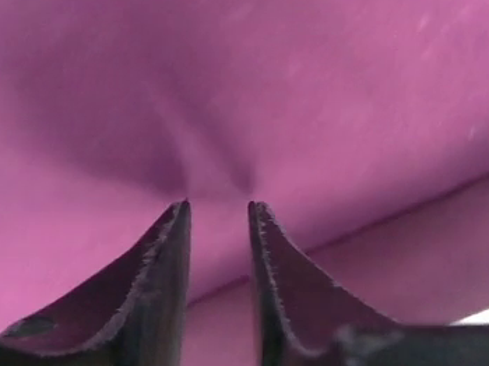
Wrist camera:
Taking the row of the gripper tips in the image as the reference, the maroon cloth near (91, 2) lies above it.
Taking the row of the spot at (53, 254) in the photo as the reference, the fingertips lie above it.
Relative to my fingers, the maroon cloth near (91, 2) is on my left.
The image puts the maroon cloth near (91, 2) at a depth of 11.0 centimeters.
